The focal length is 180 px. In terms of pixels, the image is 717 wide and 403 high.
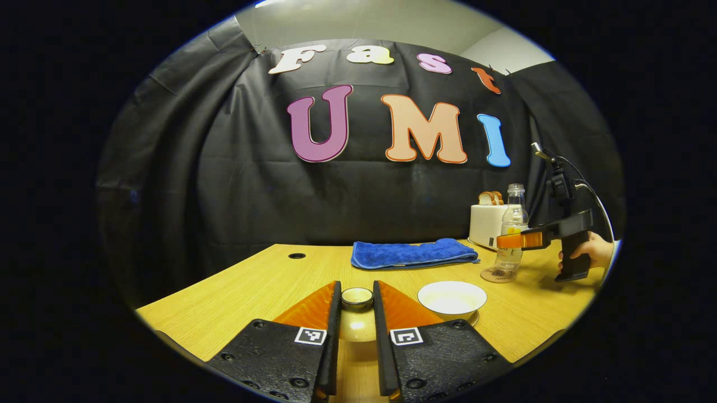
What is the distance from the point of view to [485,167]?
0.598 meters

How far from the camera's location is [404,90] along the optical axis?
58.3 cm

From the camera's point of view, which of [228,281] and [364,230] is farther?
[364,230]

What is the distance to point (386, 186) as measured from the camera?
24.70 inches

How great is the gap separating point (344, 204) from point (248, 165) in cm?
41.8

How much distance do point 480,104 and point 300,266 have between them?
1.060 metres

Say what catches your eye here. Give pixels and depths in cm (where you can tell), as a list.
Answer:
- table [269,285]: 29.9 cm
- coaster [496,275]: 27.5 cm
- cup [452,299]
- lid [357,322]: 10.0 cm

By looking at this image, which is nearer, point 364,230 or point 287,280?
point 287,280

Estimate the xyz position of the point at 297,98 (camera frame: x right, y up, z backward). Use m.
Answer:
(-0.249, 0.514, -0.593)

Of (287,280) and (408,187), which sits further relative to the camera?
(408,187)

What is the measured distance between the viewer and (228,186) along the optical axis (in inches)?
21.98

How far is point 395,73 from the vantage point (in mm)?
583

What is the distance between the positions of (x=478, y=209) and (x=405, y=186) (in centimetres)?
29.7

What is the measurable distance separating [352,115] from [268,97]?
41.3cm

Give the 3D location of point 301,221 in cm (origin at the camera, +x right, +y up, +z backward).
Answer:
(-21.1, -6.6, -64.7)

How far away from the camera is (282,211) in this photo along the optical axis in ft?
2.096

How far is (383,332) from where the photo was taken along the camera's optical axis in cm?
7.1

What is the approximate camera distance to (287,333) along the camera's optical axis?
0.061 m
